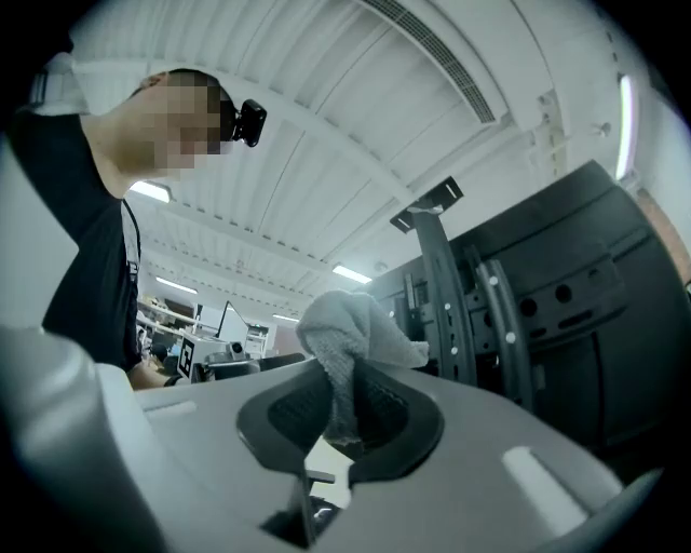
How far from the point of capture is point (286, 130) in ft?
3.460

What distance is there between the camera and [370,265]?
274.8 cm

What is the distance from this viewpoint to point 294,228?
208.2cm

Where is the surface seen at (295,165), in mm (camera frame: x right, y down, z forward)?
(-492, -1066, 1350)

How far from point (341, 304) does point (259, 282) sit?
382.4 centimetres

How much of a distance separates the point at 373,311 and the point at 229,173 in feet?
6.813

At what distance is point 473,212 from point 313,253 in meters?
2.318

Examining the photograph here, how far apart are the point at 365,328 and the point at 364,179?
1.713 metres

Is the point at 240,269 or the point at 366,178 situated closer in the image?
the point at 366,178

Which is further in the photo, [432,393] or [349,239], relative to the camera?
[349,239]

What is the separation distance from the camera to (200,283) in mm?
3633

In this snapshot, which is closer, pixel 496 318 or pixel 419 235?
pixel 496 318

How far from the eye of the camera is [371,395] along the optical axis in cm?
8.1

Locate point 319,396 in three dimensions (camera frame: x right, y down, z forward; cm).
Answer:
(-1.6, 7.1, 8.3)

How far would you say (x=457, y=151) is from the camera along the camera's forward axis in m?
1.114

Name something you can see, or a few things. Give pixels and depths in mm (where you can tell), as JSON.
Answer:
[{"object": "rails", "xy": [497, 320]}, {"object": "grey cloth", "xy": [357, 329], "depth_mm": 100}]

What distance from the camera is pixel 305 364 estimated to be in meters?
0.086

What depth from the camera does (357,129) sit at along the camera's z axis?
3.497ft
